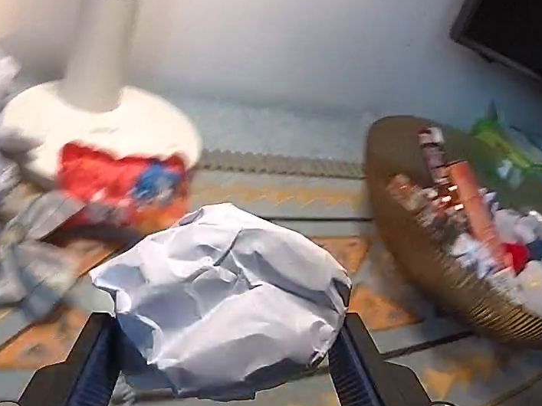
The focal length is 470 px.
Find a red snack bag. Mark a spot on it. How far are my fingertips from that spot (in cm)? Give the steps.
Where the fingertips would meet: at (220, 324), depth ~ 13.1 cm
Red snack bag: at (139, 192), depth ~ 27.2 cm
Ahead = object depth - fingertip depth = 27.2 - 13.1 = 14.1 cm
Right of the fingertips ~ -4.7 cm
Down from the fingertips ~ -4.0 cm
Distance = sqrt(ahead**2 + right**2 + down**2) = sqrt(14.1**2 + (-4.7)**2 + (-4.0)**2) = 15.4 cm
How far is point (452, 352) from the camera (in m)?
0.297
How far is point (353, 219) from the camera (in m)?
0.393
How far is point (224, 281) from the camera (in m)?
0.117
